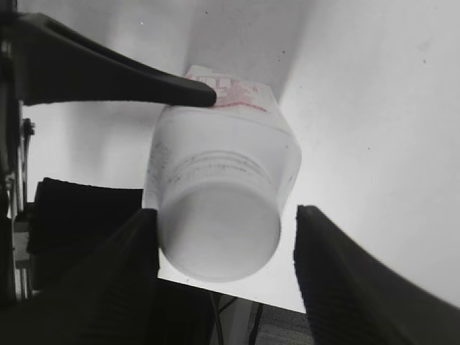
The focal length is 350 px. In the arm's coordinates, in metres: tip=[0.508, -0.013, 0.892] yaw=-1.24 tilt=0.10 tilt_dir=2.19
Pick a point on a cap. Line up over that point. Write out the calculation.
Cap: at (220, 231)
Spot straight below the gripper: (228, 233)
Error right in the image ~ -0.002 m
Error up in the image ~ 0.010 m
Image right, in the arm's axes = (cos(yaw), sin(yaw)) = (cos(-1.24), sin(-1.24)) = (0.325, -0.946)
Image up, in the arm's axes = (-sin(yaw), cos(yaw)) = (0.946, 0.325)
Move = error right * image right + error up * image up = -0.002 * (0.325, -0.946) + 0.010 * (0.946, 0.325) = (0.009, 0.005) m
Target = tip + move = (0.508, -0.013) + (0.009, 0.005) = (0.517, -0.008) m
Length of the move = sqrt(0.009**2 + 0.005**2) = 0.010 m
Lined up before moving (within 0.02 m)? 0.010 < 0.02, so yes
